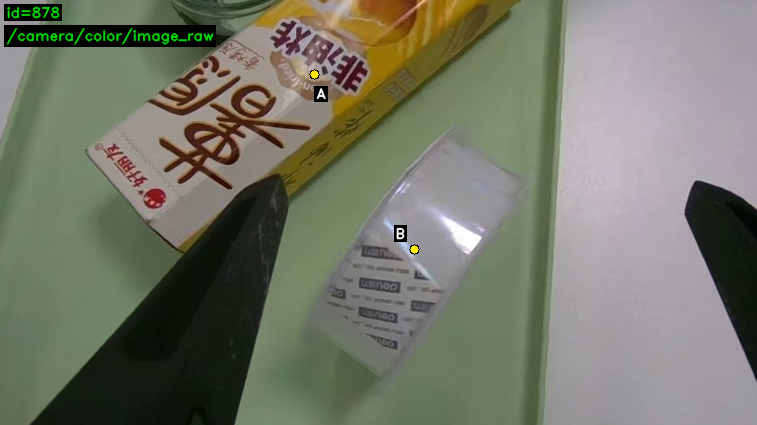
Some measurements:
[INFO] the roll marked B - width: 3.5 centimetres
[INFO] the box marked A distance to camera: 22.3 centimetres
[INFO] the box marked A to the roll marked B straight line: 9.7 centimetres
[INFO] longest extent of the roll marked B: 8.5 centimetres
